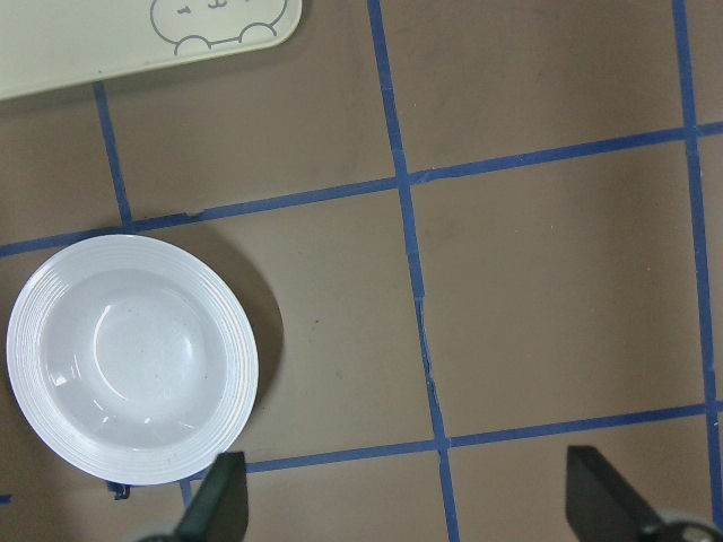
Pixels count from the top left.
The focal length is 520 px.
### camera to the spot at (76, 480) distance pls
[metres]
The camera is 0.503 metres from the spot at (76, 480).

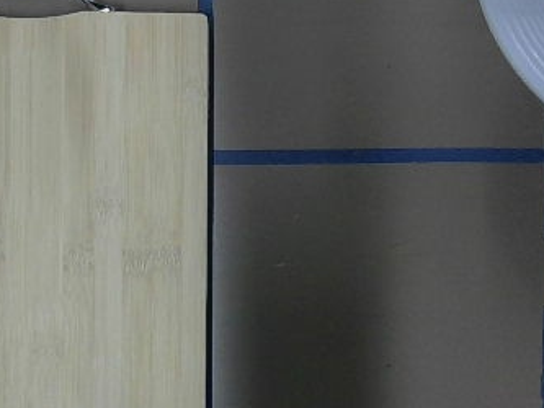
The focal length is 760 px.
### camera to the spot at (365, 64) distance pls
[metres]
The camera is 0.510 metres from the spot at (365, 64).

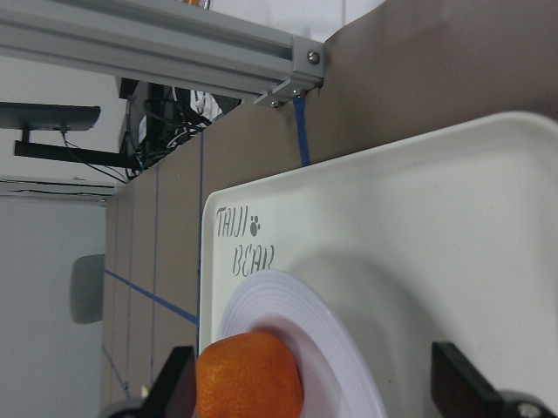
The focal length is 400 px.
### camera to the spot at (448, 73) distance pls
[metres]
The camera is 0.197 metres from the spot at (448, 73).

